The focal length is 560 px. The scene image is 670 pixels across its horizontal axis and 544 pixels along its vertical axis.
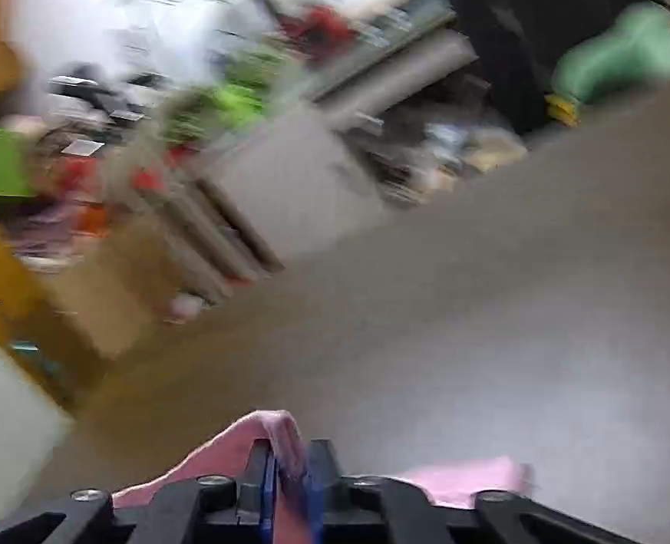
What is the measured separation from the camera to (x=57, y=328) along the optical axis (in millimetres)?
1528

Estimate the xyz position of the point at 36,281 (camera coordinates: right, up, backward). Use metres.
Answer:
(-1.046, -0.020, -1.819)

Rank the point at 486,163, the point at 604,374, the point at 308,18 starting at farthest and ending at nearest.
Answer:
the point at 308,18 → the point at 486,163 → the point at 604,374

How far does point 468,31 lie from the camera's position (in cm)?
110.9

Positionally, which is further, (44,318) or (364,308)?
(44,318)

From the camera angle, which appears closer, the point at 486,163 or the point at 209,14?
the point at 486,163

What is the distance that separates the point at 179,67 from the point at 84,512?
2.06 m

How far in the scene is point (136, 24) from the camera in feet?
6.52

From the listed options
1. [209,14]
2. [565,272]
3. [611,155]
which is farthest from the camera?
[209,14]

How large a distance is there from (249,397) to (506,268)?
0.21m

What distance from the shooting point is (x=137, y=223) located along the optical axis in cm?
181.3

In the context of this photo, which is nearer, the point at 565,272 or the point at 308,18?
the point at 565,272

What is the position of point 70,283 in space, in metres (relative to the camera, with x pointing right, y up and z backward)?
(-0.761, -0.023, -1.526)

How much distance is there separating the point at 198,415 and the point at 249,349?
0.08 meters

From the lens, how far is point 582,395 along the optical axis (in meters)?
0.24

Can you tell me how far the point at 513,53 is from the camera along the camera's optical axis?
1096 millimetres

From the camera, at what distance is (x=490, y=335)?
316 millimetres

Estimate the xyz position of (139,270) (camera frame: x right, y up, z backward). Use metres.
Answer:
(-0.621, 0.011, -1.751)

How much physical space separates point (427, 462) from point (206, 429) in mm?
221

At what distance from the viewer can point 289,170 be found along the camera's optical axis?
1577 millimetres

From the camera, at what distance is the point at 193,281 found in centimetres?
189.6

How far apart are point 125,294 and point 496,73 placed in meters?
1.23

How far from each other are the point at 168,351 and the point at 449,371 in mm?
419
